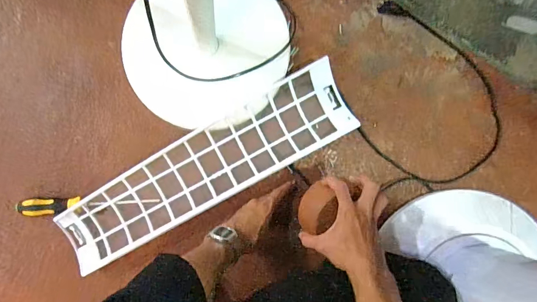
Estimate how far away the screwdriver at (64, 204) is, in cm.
63.0
